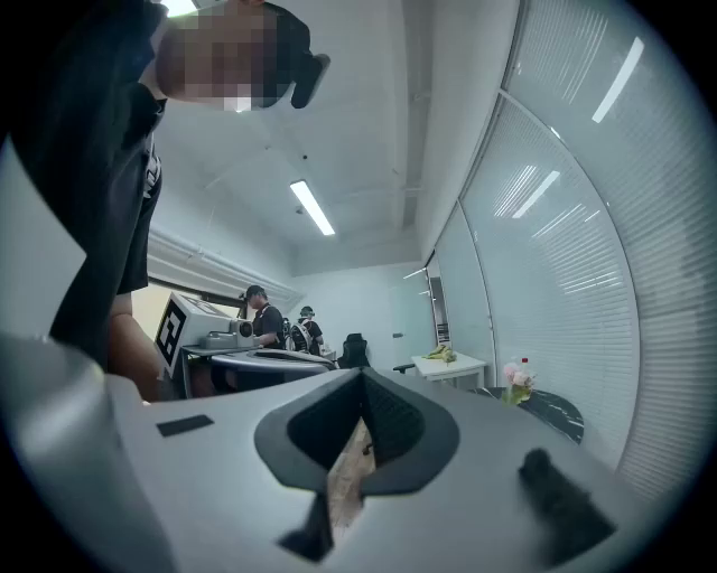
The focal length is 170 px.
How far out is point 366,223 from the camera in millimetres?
3784

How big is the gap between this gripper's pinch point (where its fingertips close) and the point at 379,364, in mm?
3484

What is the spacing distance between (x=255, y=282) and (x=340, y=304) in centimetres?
176.4

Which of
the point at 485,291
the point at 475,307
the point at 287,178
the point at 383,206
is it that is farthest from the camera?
the point at 383,206

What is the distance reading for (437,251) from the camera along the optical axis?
2533mm

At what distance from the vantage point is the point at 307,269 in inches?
159.11

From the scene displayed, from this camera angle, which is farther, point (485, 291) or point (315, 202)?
point (315, 202)

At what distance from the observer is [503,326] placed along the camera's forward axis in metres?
1.08

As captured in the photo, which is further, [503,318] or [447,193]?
[447,193]

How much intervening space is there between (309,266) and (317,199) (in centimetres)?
212.1

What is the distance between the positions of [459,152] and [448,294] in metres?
1.77

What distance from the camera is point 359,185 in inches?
107.41

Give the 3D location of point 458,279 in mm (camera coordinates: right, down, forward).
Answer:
(1178, -62, 1885)

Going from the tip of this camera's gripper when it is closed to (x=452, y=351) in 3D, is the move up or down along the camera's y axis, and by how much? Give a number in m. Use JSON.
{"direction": "down", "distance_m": 0.729}

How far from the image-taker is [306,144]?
74.73 inches

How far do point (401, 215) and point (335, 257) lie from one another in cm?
180.6

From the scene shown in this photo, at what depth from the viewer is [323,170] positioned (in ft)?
7.72

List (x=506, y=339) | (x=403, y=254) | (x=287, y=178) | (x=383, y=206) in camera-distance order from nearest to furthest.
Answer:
1. (x=506, y=339)
2. (x=287, y=178)
3. (x=383, y=206)
4. (x=403, y=254)

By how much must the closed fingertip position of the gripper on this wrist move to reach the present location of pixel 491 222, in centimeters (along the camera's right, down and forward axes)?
(105.2, -55.7, 101.4)

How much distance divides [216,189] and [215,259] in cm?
118.0

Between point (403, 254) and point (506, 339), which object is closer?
point (506, 339)

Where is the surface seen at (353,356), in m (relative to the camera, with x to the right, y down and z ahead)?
(-0.159, 1.383, 3.074)

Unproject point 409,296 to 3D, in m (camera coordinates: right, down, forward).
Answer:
(1.004, 0.246, 3.465)

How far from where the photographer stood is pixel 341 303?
3.67 metres

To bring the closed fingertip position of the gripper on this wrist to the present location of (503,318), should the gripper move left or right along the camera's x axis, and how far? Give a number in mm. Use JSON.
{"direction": "right", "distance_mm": 1126}

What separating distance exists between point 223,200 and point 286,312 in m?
2.64

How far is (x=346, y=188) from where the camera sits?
2773mm
